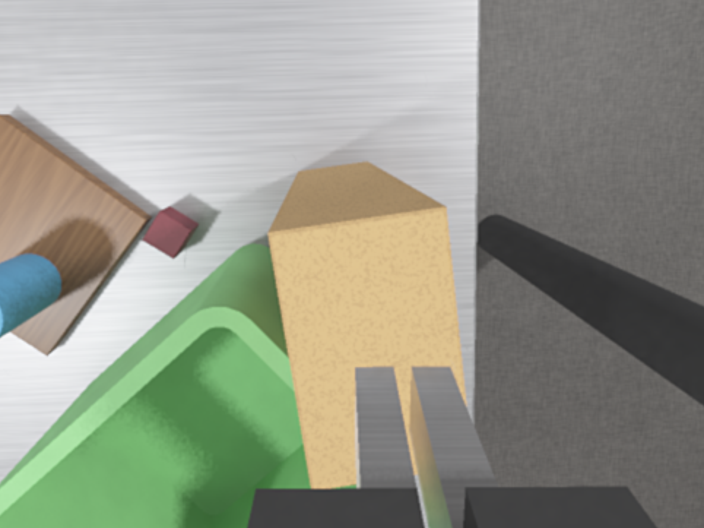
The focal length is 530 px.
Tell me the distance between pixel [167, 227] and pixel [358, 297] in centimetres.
20.3 cm.

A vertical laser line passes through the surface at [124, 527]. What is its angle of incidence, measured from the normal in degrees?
90 degrees.

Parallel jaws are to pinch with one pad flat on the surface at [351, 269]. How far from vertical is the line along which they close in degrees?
0 degrees.

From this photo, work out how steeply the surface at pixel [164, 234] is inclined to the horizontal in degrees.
0 degrees.

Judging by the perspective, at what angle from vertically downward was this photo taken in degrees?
15 degrees.

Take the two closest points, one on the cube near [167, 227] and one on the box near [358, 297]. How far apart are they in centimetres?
6.4 cm.

